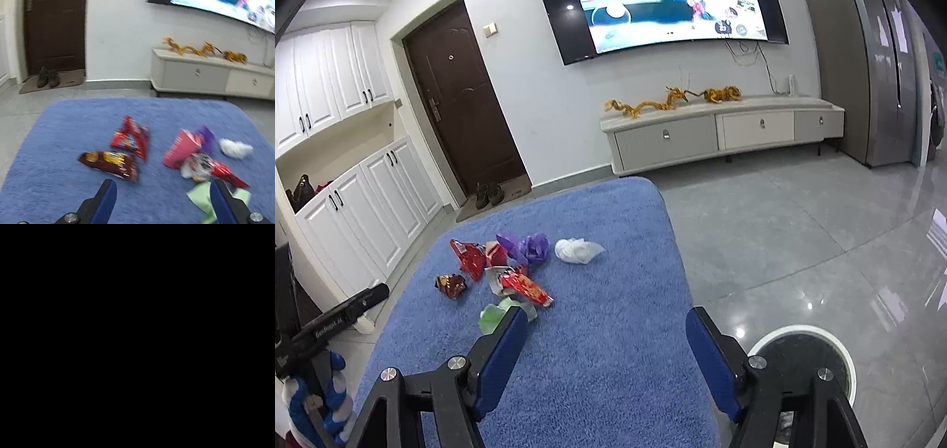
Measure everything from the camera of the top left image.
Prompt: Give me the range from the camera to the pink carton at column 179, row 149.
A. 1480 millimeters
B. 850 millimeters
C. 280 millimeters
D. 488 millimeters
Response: C. 280 millimeters

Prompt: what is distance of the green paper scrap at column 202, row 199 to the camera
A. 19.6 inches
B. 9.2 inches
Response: B. 9.2 inches

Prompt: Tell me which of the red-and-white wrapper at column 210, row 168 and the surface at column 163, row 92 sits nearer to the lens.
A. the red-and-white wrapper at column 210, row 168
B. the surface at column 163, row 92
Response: A. the red-and-white wrapper at column 210, row 168

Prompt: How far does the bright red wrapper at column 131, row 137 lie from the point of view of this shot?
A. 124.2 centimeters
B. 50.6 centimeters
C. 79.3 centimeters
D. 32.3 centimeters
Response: D. 32.3 centimeters

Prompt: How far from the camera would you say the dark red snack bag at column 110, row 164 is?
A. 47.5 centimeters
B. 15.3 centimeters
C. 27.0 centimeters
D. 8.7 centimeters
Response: C. 27.0 centimeters

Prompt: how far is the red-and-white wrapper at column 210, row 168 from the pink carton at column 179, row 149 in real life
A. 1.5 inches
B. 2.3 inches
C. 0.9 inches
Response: B. 2.3 inches

